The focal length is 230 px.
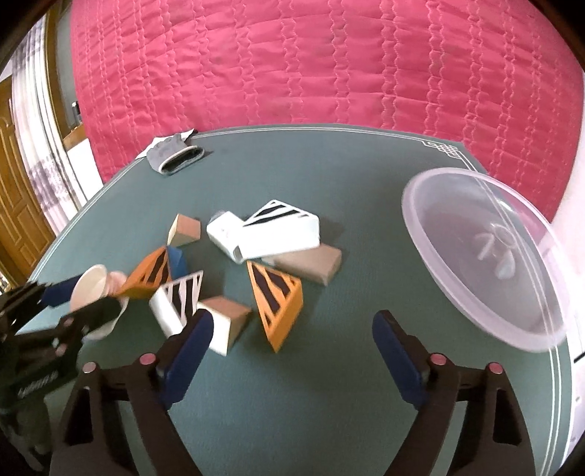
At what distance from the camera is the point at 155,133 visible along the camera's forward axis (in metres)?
0.523

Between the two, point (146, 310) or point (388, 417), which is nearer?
point (388, 417)

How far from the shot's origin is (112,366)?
0.390 ft

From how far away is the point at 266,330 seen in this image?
4.52 inches

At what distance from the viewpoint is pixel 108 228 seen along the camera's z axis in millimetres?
256

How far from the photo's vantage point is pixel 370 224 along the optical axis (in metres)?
0.208

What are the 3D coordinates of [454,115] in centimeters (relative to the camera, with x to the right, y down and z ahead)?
(34.8, -27.1, 34.8)

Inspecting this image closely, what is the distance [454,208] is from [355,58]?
354 mm

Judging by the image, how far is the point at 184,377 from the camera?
67 mm

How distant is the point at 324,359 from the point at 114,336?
0.175 m

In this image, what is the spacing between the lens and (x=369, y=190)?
0.818ft

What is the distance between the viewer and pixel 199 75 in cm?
40.7

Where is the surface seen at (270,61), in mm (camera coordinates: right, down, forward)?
(-46, -373, 375)

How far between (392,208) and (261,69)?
0.408m

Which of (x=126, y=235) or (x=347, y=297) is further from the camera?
(x=126, y=235)

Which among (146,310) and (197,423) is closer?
(197,423)

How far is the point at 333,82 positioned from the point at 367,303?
437 millimetres
